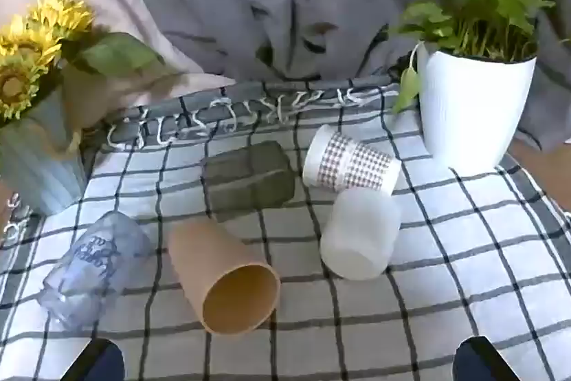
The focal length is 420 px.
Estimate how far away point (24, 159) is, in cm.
44.0
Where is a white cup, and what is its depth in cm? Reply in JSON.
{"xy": [361, 242], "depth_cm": 35.7}
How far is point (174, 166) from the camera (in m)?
0.558
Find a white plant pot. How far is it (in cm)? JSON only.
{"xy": [471, 113], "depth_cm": 41.8}
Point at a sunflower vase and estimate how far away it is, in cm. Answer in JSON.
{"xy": [41, 156], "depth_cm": 45.4}
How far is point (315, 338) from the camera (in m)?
0.353
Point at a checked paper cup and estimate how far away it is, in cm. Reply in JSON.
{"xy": [350, 161], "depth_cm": 43.2}
